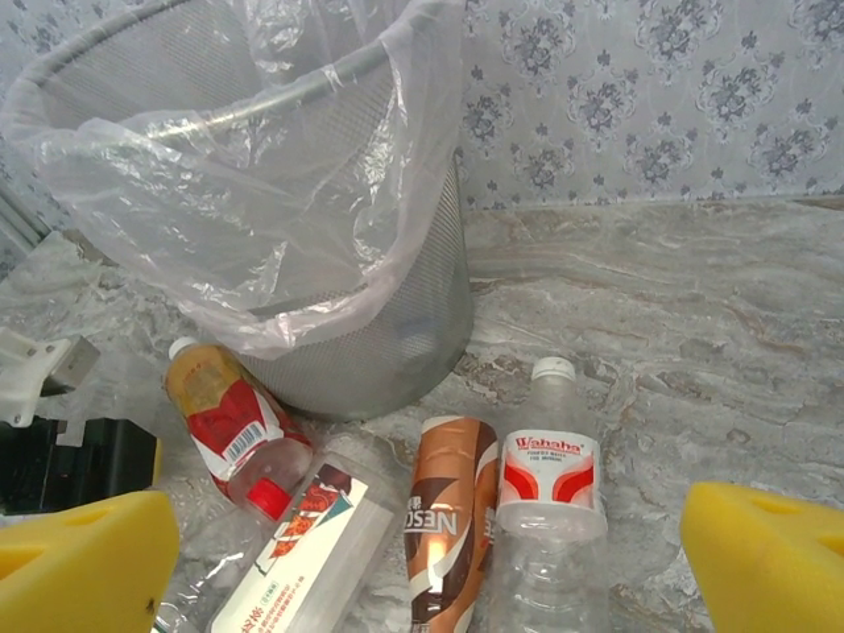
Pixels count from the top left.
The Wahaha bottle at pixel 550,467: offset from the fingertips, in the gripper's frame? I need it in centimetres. The gripper should go 7.6cm right, 14.1cm down and 17.1cm forward.
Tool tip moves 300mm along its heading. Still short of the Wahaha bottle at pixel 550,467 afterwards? no
